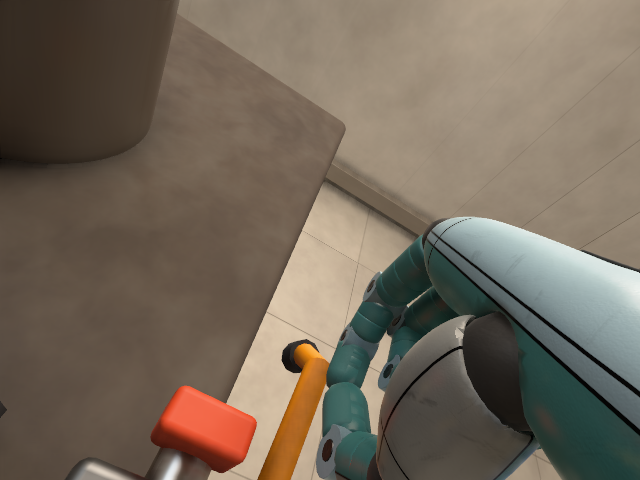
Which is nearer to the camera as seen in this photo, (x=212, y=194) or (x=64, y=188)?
(x=64, y=188)

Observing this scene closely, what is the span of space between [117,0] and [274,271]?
0.791 feet

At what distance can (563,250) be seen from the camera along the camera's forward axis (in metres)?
0.086

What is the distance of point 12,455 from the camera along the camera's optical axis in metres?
0.186

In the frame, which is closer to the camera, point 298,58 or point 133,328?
point 133,328

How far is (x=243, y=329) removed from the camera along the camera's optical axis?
0.969ft

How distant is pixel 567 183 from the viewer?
1555 mm

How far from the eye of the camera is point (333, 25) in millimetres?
1378

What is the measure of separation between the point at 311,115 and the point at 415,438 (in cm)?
57.5

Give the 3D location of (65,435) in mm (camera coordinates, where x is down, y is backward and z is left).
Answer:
(112, -201, 146)

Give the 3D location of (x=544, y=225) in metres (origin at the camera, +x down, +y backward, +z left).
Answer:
(-0.070, -1.707, -1.090)

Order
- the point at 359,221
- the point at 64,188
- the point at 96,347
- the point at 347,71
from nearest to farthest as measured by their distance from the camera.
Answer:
the point at 96,347 → the point at 64,188 → the point at 347,71 → the point at 359,221

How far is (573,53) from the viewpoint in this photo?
4.137 ft

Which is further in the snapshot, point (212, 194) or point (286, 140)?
point (286, 140)

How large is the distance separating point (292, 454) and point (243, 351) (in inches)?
4.74

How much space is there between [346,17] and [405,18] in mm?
222

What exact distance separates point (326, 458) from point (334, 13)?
5.070 feet

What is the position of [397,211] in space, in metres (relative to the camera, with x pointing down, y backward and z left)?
(-0.145, -1.795, -0.396)

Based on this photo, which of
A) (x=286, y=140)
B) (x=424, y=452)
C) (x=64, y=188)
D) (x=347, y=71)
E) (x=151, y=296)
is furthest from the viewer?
(x=347, y=71)

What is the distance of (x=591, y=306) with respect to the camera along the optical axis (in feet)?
0.213

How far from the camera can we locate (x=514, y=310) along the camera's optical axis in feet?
0.256

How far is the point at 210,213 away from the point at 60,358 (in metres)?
0.176

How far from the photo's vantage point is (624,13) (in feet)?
3.817
